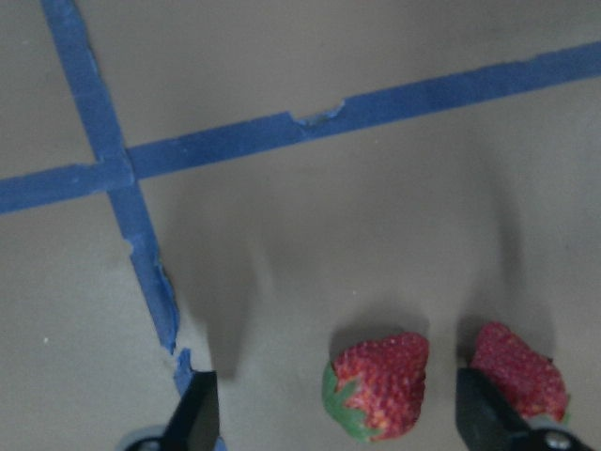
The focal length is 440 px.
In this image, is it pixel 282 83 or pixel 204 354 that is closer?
pixel 282 83

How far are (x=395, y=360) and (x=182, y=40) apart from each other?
0.114 metres

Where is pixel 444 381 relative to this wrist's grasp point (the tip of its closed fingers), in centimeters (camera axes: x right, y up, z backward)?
(4.1, 0.0, -0.2)

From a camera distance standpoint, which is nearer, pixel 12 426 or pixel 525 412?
pixel 525 412

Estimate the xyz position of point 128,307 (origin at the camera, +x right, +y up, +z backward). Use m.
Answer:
(-0.057, -0.027, -0.144)

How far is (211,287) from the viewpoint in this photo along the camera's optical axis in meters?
0.144

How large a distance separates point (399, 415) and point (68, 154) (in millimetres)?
125

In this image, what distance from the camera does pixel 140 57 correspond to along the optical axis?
122 millimetres

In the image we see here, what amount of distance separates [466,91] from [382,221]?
4.7 cm

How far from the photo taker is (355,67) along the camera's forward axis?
0.127m

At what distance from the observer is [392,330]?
15.4 centimetres

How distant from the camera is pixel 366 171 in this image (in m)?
0.137

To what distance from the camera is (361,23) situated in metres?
0.124

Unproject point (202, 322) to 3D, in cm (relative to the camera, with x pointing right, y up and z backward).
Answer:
(-3.4, -3.2, -14.7)

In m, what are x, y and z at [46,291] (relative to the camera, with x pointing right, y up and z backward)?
(-0.082, -0.021, -0.140)

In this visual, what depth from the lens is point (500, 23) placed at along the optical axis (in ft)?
0.416

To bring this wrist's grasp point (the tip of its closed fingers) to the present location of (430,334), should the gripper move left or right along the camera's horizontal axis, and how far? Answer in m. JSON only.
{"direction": "right", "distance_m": 0.034}

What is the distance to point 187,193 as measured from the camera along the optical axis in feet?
0.441

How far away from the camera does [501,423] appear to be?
0.374 feet

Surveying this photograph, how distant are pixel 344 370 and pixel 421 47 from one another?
0.101m

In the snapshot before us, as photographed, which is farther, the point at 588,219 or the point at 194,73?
the point at 588,219

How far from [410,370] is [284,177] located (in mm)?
72

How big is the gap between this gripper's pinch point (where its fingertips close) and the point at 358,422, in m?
0.029

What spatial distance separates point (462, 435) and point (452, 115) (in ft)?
0.340
